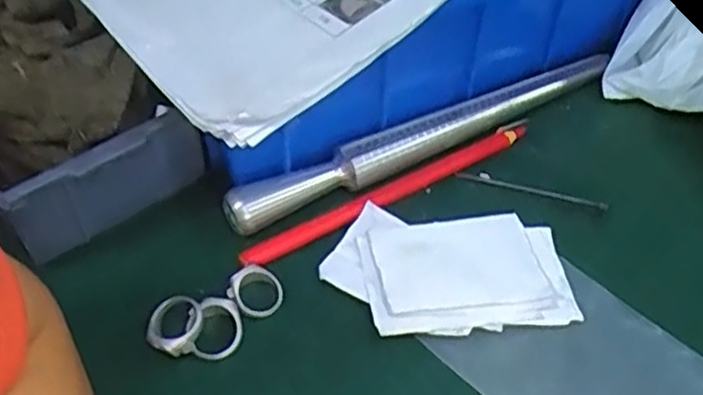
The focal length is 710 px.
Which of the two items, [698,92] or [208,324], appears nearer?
[208,324]

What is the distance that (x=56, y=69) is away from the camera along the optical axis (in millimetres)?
329

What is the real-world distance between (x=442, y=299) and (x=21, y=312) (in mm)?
163

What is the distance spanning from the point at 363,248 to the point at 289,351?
0.188 ft

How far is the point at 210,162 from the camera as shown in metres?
0.35

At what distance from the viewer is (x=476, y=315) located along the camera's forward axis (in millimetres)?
299

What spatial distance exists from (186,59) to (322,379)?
0.14 m

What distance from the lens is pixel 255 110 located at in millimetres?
253

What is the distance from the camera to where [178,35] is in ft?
0.93

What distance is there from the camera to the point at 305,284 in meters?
0.31

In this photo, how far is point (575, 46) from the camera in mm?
398

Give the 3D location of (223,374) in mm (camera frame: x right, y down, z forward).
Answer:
(-53, 73, 292)

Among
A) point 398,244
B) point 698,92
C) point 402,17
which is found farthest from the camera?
point 698,92

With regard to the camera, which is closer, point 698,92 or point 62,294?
point 62,294

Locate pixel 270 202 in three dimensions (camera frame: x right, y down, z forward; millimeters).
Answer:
(-37, 2, 328)

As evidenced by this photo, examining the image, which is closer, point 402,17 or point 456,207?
point 402,17

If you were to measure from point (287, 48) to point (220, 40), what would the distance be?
0.094 feet

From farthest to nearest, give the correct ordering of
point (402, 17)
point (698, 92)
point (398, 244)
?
1. point (698, 92)
2. point (398, 244)
3. point (402, 17)

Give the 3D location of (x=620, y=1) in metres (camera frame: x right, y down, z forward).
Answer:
(0.149, -0.109, 0.393)

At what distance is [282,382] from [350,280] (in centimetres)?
5.1

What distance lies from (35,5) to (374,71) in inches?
6.55

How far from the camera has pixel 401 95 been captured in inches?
13.89

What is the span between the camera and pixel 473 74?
0.37 meters
